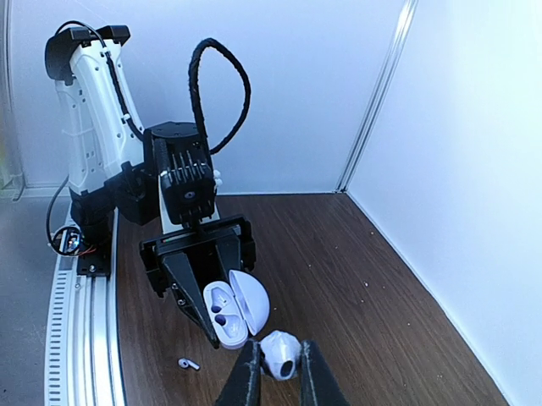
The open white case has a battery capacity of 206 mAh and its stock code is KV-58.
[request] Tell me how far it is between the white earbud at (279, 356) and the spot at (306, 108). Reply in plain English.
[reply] The actual distance between the white earbud at (279, 356) and the spot at (306, 108) is close to 76.7 centimeters.
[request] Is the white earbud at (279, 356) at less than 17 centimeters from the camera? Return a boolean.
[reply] true
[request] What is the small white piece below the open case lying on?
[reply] It is lying on the dark brown wooden table.
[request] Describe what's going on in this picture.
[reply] A black and white robot arm holds an open white case above a dark wooden table, while a gripper near the camera holds a small white object.
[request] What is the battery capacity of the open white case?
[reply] 206 mAh
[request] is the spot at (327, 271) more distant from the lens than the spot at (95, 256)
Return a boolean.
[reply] true
